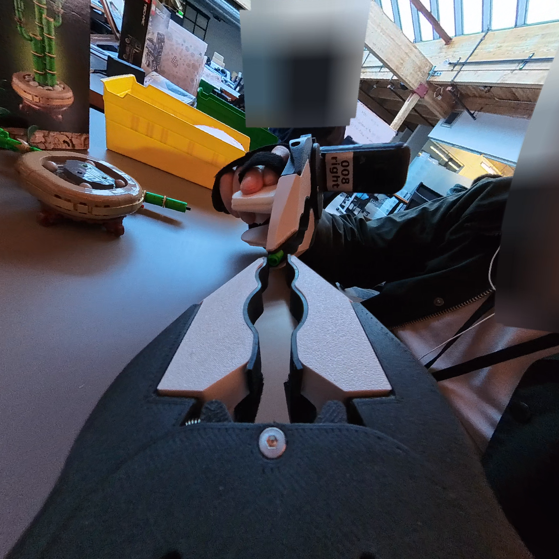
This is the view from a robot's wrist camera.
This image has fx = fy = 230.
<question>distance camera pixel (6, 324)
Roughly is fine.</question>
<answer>6 inches</answer>
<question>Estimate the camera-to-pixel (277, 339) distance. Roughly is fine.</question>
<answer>11 inches</answer>
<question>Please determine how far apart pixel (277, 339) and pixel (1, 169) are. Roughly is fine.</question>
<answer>15 inches</answer>
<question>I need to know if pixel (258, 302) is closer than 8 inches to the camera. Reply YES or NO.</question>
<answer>YES</answer>
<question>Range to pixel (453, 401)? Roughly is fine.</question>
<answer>12 inches</answer>
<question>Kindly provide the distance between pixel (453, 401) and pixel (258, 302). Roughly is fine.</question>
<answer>13 inches</answer>
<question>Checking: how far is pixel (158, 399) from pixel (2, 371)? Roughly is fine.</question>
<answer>6 inches</answer>
